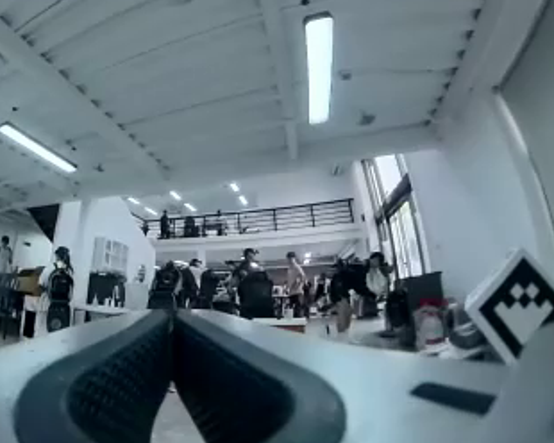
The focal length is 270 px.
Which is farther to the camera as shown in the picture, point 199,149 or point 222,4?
point 199,149

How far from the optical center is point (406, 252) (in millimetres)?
6015

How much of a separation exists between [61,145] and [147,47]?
2.129m

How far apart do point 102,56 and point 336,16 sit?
1914 millimetres

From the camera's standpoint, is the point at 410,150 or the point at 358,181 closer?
the point at 410,150

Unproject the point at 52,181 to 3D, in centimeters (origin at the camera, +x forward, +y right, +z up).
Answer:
(334.7, -364.9, 57.6)

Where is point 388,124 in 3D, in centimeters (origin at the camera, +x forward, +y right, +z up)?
(339.1, 145.2, 114.8)

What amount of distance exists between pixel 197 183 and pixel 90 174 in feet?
6.098

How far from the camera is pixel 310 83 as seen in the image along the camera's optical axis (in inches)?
79.29

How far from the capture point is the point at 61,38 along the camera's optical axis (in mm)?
1285

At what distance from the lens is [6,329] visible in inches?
111.89

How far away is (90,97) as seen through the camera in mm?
1993

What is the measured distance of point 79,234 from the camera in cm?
364.0

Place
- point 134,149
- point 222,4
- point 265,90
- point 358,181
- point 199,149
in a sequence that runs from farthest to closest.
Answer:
point 358,181 > point 199,149 > point 134,149 > point 265,90 > point 222,4

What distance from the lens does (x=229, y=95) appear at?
2.438 m

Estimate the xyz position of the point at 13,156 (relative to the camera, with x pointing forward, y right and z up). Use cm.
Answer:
(249.4, -368.8, 84.6)

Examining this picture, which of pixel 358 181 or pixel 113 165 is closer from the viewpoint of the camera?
pixel 113 165

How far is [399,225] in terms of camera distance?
6.173 m

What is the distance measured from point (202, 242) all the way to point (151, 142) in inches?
143.70

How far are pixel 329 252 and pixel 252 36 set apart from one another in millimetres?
5711

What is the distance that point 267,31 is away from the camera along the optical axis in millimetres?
1645

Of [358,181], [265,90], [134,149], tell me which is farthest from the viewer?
[358,181]

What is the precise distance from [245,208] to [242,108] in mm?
4003
